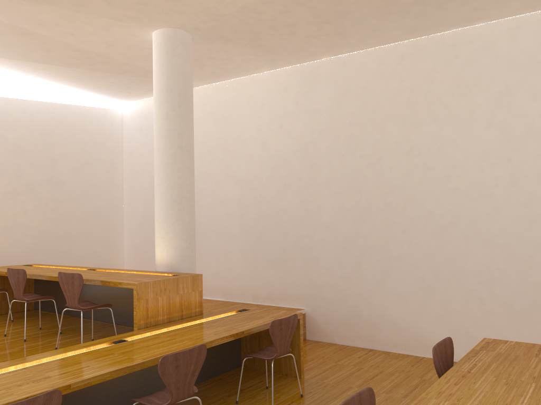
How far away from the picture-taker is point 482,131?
15.3ft

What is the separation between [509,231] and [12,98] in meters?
6.60

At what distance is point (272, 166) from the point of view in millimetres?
6211

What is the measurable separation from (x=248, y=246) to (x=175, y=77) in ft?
8.30

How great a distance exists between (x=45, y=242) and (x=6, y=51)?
2768 mm

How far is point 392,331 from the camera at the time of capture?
5176mm

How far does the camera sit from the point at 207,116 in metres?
6.95

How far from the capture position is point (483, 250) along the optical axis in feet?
15.2

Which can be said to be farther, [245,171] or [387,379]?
[245,171]

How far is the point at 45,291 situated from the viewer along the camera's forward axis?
6.11 m

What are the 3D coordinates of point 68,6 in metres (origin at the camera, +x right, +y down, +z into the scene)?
(-1.93, -1.88, 4.49)

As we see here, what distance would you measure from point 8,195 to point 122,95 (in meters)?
2.32

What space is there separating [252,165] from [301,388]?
3204 millimetres

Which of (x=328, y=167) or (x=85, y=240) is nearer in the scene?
(x=328, y=167)

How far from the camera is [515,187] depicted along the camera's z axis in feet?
14.7

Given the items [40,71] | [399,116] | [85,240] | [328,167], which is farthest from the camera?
[85,240]

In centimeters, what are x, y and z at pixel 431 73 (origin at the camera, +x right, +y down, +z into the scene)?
(171, -138, 499)

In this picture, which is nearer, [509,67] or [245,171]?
[509,67]

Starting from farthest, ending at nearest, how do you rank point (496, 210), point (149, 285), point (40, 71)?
1. point (40, 71)
2. point (496, 210)
3. point (149, 285)

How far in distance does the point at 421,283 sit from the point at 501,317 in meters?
0.82

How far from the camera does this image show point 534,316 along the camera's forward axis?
4.36 metres

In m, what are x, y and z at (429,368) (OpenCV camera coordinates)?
(1.54, 1.62, 4.55)

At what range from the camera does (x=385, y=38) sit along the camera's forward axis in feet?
16.8
